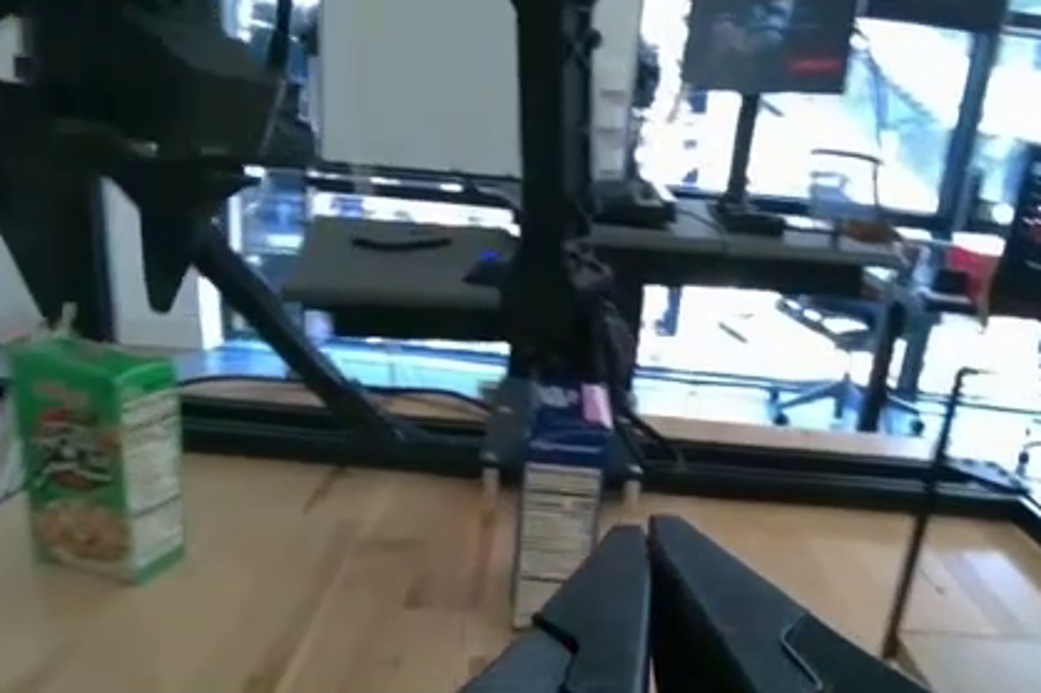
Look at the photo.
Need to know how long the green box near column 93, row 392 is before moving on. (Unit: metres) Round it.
0.13 metres end to end.

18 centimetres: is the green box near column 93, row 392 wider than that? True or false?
false

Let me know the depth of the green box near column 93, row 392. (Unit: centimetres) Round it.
Its depth is about 41 centimetres.

